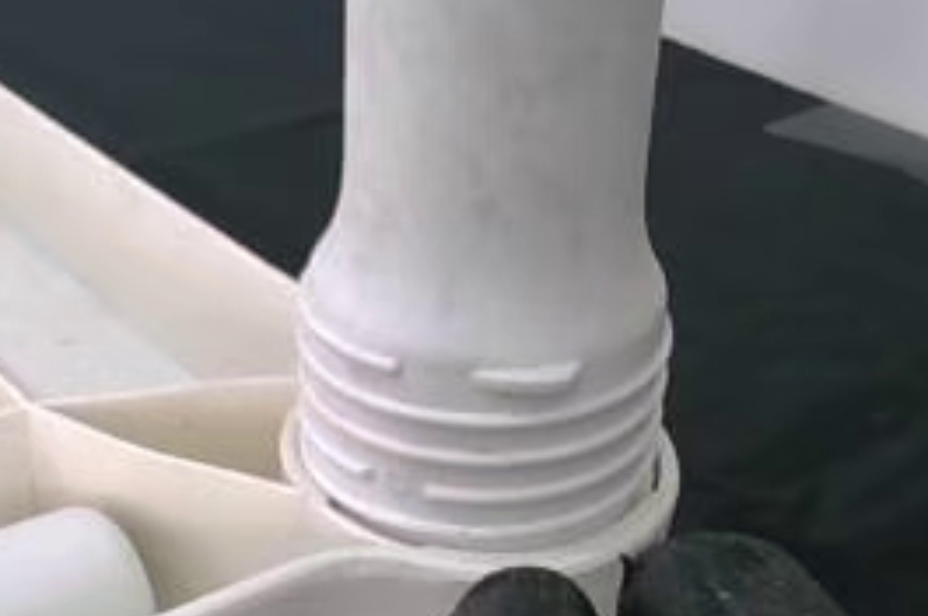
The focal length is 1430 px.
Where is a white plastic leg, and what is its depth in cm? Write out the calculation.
Position in the image: (485, 295)
Endpoints: (351, 73), (648, 95)
Size in pixels = √((648 - 351)² + (95 - 73)²) = 298 px
Physical size ≈ 4.0 cm
Distance from the camera = focal length × physical size / size in pixels = 1430 × 4.0 / 298 = 19.2 cm
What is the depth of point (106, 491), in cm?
22.0
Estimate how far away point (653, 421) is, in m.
0.218
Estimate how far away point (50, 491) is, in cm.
21.8
